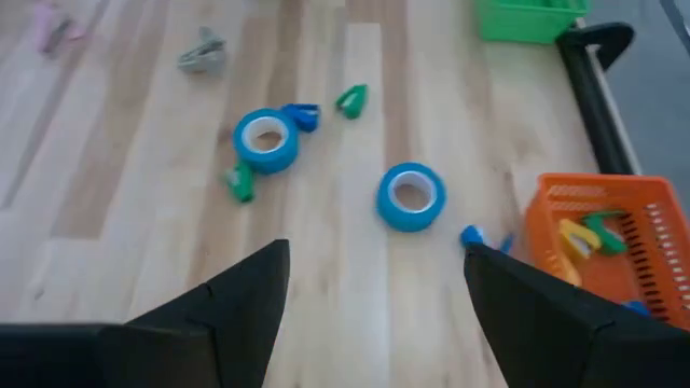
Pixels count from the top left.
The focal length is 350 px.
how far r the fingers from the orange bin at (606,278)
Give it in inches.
approx. 12.2 in
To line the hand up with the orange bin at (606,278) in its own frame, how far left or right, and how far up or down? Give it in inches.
8.8 in right and 4.9 in down
